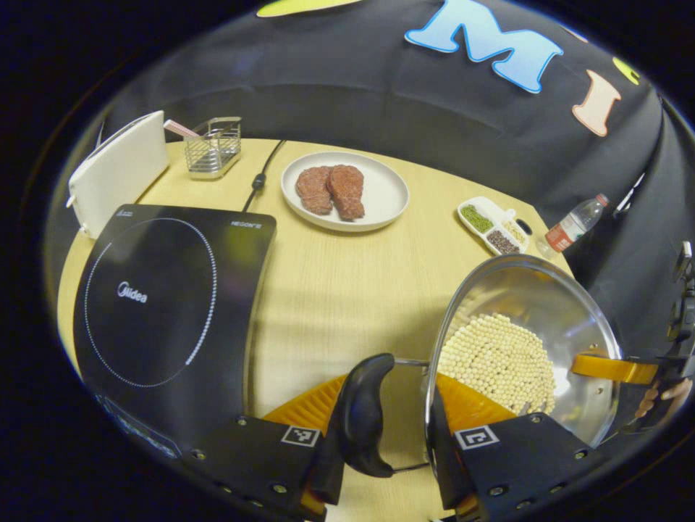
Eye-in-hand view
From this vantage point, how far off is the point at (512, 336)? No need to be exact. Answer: around 188 millimeters
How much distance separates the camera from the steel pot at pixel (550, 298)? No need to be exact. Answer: around 180 millimeters
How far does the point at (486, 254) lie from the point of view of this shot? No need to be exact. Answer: around 341 millimeters
